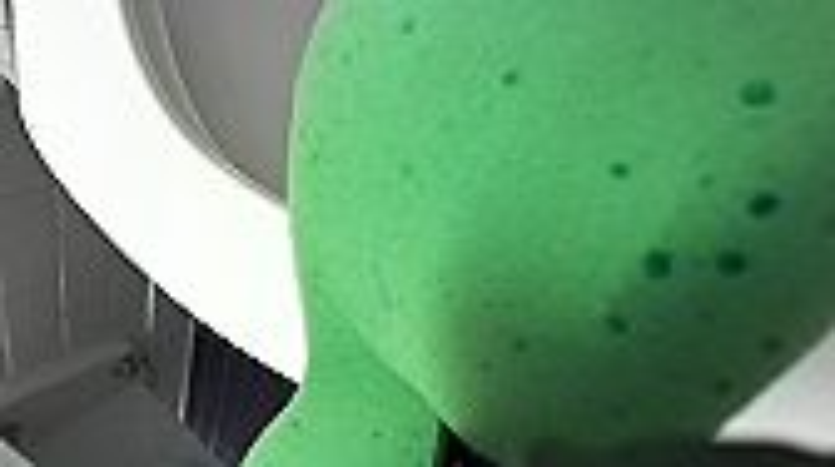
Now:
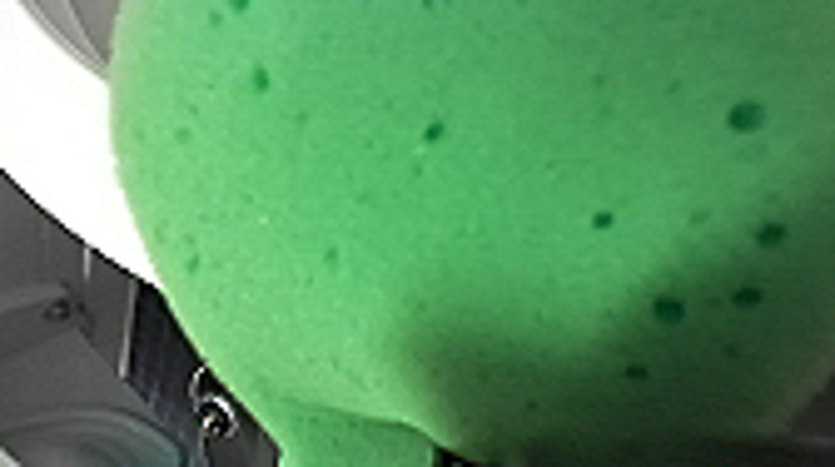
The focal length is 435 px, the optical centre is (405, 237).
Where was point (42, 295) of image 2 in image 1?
[110, 353]
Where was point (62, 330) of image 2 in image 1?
[129, 385]
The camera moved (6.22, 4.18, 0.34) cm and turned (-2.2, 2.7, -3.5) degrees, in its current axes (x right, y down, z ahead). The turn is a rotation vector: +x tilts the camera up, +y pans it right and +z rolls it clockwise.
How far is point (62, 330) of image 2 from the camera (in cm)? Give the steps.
Same point in image 1: (129, 385)
Lens distortion: small
With the camera's turn undone = (129, 385) rotated by (2.2, -2.7, 3.5) degrees = (95, 353)
Disparity in x = 95 - 62 = 33 px
Pixels from centre = 95 - 405 = -310 px
Depth = (focal length * move right - pixels from centre * move ahead) / disparity = (435 * 6.22 - (-310) * 0.34) / 33 = (2705.7 - (-105.4)) / 33 = 2811.1 / 33 = 85.2 cm
